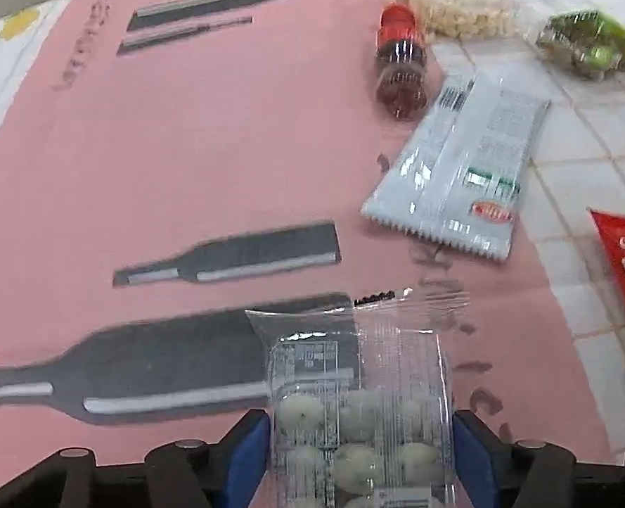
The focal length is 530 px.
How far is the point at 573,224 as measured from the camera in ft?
0.709

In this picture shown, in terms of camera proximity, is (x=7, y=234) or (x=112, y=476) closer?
(x=112, y=476)

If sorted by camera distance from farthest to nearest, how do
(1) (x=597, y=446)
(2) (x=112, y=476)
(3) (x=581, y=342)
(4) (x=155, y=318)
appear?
(4) (x=155, y=318) → (3) (x=581, y=342) → (1) (x=597, y=446) → (2) (x=112, y=476)

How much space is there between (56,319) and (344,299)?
0.408 ft

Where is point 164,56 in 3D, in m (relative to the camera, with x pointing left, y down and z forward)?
(0.102, -0.134, 0.330)

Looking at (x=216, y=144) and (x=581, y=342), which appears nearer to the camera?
(x=581, y=342)

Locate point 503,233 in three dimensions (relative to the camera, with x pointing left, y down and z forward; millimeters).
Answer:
(-80, -10, 209)

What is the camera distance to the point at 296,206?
0.764 ft

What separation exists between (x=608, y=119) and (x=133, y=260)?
0.264 metres

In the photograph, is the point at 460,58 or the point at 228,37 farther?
the point at 228,37

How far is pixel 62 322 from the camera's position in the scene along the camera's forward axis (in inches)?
8.13

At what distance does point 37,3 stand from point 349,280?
49.0 cm

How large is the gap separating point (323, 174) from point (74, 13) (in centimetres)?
33.4

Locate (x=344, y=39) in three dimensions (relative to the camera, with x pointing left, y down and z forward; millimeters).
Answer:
(-18, -140, 321)

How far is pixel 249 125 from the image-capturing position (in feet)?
0.890

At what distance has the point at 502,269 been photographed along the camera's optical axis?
0.204 meters

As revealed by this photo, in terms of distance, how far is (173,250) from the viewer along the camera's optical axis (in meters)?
0.224

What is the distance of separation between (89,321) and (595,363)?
0.669ft

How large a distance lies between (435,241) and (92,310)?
0.485 feet

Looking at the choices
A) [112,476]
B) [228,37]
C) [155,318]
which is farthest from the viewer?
[228,37]

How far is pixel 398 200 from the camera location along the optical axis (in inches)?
8.77

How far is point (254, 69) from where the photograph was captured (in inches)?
12.03

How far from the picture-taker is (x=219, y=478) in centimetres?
9.7
